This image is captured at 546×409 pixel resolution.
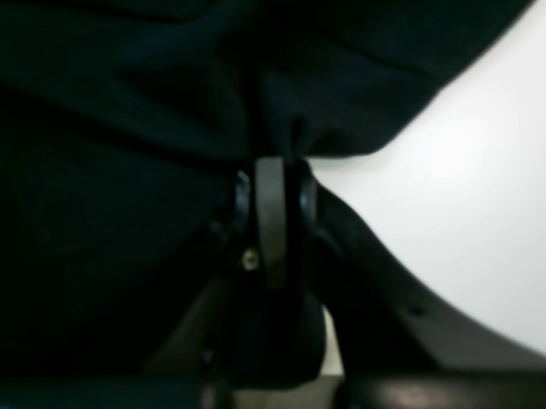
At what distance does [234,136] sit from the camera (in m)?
0.11

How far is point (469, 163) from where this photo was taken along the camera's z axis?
11.7 centimetres

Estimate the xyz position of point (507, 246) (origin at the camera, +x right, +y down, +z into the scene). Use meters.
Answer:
(0.095, 0.017, 0.121)

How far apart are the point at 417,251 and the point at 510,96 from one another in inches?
2.74

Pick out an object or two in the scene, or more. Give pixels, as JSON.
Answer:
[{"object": "T-shirt", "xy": [93, 171]}]

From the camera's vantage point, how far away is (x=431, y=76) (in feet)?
0.35

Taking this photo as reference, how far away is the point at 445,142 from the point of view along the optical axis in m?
0.12

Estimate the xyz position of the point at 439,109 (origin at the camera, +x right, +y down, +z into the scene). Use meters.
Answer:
(0.062, -0.035, 0.113)

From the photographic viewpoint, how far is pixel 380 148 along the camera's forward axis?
111mm

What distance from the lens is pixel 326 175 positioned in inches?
4.33

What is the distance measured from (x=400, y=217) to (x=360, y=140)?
35 mm

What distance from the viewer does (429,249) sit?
11.9cm

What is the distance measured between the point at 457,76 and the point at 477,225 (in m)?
0.06

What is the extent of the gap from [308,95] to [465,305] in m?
0.10

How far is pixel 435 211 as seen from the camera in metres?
0.12
